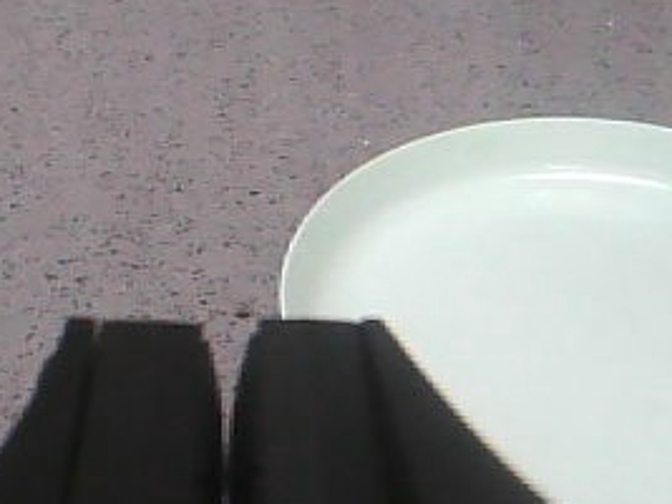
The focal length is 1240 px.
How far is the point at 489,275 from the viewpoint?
400mm

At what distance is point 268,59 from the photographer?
0.519m

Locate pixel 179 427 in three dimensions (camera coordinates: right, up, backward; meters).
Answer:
(-0.013, -0.014, -0.102)

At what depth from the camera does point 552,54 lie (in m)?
0.519

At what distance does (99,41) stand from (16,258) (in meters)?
0.154

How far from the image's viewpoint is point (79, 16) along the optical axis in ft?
1.816

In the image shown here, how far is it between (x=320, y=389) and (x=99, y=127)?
383 millimetres

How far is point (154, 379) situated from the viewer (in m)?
0.108

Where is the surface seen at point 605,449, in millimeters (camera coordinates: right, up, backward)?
(71, -51, -345)

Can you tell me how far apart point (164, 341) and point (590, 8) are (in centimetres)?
47.0

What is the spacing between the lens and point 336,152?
46.1cm

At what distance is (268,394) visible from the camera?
0.109 m

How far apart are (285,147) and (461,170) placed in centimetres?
7.0

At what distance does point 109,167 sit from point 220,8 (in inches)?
5.30

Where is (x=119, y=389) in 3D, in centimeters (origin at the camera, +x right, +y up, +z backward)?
(-1.8, -1.2, -10.6)

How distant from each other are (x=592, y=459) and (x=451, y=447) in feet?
0.838

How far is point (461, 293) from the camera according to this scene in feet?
1.292

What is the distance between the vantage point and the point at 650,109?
48.2 cm
